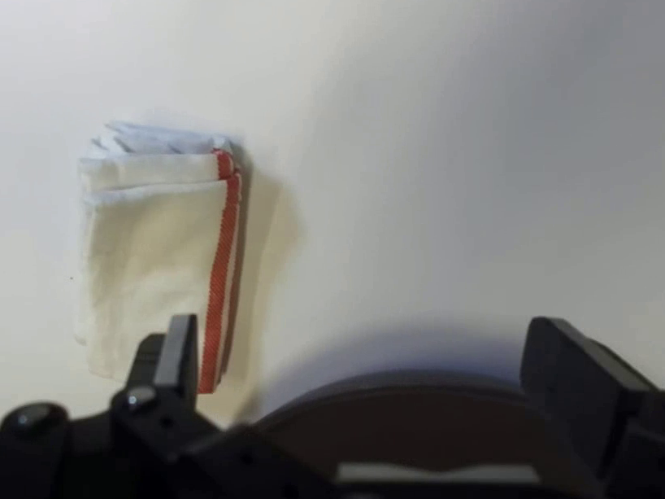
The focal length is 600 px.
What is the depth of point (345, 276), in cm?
34.8
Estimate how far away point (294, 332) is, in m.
0.372
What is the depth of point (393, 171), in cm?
31.7
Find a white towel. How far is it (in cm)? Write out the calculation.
Position in the image: (160, 178)
Opposite edges: (82, 254), (237, 261)
Span in the image = √((237 - 82)² + (261 - 254)²) = 155 px
Actual span ≈ 9.0 cm
Depth = focal length · actual span / span in the image = 600 · 9.0 / 155 = 34.8 cm
